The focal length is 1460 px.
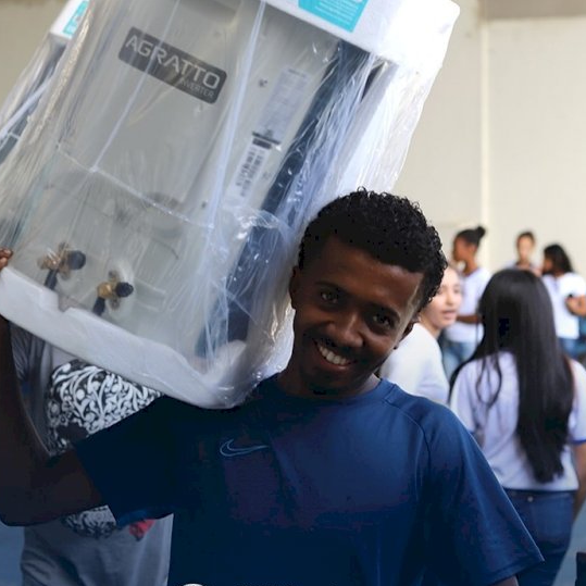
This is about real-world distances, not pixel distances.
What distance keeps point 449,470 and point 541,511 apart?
8.44 feet

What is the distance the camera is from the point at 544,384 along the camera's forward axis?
4607mm

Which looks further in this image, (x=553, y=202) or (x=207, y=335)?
(x=553, y=202)

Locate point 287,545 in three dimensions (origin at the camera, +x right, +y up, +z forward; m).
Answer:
(-0.01, -0.35, 2.04)

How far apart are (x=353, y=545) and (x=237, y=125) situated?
0.60m

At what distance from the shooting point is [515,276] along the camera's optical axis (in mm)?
4726

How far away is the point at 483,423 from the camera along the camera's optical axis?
4.64 m

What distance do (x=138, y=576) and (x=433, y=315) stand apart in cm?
231

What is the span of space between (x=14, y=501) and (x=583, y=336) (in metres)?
12.1

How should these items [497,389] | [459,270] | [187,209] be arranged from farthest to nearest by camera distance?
[459,270] > [497,389] > [187,209]

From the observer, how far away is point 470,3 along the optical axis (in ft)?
46.8

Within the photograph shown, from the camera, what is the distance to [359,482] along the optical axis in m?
2.04

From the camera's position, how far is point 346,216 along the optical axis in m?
2.05

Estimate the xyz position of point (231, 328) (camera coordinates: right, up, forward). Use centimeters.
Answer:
(-9, -5, 211)

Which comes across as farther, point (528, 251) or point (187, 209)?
point (528, 251)

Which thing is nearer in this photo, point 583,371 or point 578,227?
point 583,371

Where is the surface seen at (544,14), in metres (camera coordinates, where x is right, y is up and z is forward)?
(2.43, 2.69, 14.03)

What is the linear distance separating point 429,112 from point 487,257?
1570 mm

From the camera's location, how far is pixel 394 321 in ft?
6.76

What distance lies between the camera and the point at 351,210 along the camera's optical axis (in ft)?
6.76

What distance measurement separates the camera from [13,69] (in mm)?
16535

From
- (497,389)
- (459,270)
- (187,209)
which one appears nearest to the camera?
(187,209)

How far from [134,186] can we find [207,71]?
19 centimetres
